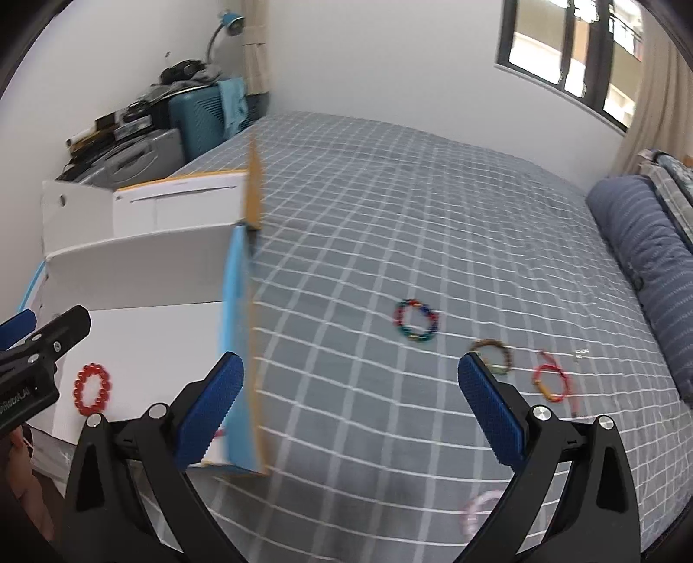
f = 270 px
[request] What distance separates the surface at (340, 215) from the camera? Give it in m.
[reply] 0.53 meters.
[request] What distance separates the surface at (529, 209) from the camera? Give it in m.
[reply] 0.69 meters.
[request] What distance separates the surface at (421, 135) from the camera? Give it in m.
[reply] 0.91 meters.
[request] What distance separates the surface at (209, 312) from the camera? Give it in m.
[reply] 0.31 meters.
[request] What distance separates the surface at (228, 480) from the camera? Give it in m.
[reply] 0.18 meters.
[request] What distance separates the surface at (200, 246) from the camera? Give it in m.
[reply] 0.26 meters.
